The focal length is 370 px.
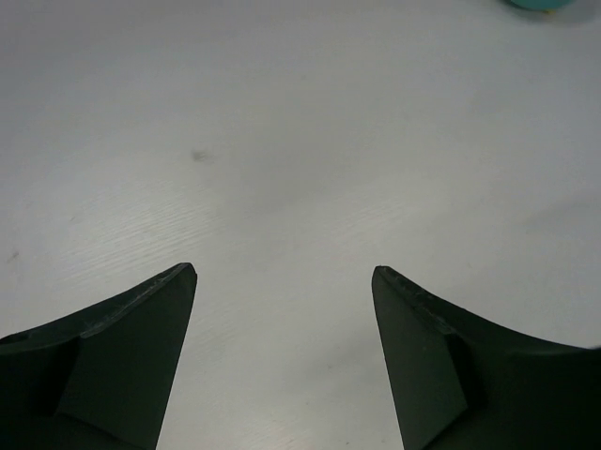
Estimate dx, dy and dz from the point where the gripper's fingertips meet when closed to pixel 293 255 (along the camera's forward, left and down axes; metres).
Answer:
(0.216, -0.002, 0.007)

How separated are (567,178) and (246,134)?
1.200 ft

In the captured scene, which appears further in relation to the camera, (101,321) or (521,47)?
(521,47)

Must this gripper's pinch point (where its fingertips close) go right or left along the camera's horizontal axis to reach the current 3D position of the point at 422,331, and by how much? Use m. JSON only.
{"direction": "right", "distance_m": 0.037}

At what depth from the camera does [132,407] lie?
9.6cm

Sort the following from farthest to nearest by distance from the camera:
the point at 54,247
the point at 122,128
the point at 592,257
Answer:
the point at 592,257 > the point at 122,128 > the point at 54,247

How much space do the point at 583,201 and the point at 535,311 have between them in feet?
0.468

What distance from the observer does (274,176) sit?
0.374m

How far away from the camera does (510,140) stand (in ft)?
1.355

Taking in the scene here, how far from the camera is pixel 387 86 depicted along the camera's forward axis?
0.403 m

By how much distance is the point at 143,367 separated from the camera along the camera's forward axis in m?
0.102

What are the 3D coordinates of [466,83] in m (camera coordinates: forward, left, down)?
(0.416, -0.194, -0.169)

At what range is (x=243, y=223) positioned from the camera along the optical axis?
0.363 m

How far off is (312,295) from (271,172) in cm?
13.1

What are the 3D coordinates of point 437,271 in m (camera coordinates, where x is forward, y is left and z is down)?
(0.381, -0.146, 0.042)

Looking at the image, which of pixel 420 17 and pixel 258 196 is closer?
pixel 258 196

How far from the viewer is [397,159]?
1.289 feet

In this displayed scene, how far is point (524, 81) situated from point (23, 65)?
1.780 feet

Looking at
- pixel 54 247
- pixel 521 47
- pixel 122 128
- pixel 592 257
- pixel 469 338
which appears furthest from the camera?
pixel 521 47

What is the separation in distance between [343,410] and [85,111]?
1.267 feet

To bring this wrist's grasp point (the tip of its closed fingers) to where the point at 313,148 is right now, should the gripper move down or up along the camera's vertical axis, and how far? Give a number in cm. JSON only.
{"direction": "up", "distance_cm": 10.3}

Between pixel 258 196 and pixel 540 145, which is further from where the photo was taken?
pixel 540 145

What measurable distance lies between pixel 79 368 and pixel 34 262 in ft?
1.081

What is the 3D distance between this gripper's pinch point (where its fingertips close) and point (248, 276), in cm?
21.4

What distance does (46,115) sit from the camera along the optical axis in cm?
35.4

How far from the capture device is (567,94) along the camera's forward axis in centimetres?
43.1

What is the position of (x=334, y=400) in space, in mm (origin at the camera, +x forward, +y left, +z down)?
(351, -36, 163)
